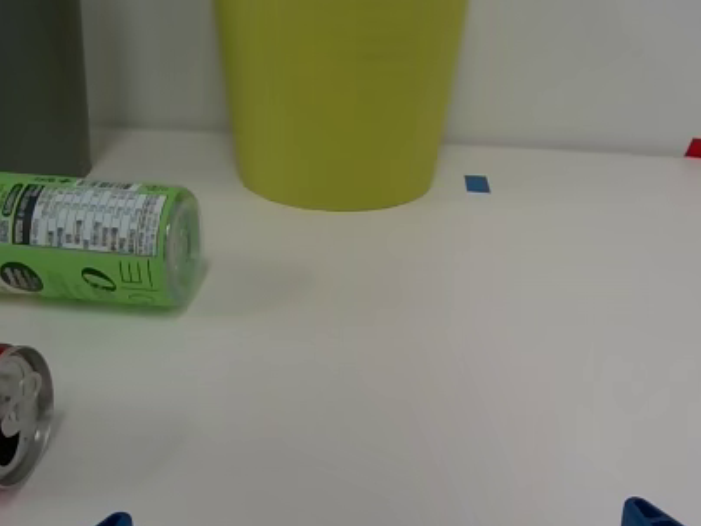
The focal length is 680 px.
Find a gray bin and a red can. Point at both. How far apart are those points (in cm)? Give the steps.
Gray bin: pixel (25, 54), depth ≈ 43.4 cm
Red can: pixel (9, 405), depth ≈ 24.6 cm
Difference in the image plane ≈ 22.4 cm
Depth difference = 43.4 - 24.6 = 18.8 cm
Total distance = √(difference in the image plane² + depth difference²) = √(22.4² + 18.8²) = 29.2 cm
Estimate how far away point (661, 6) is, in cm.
58.7
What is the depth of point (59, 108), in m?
0.478
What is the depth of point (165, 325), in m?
0.356
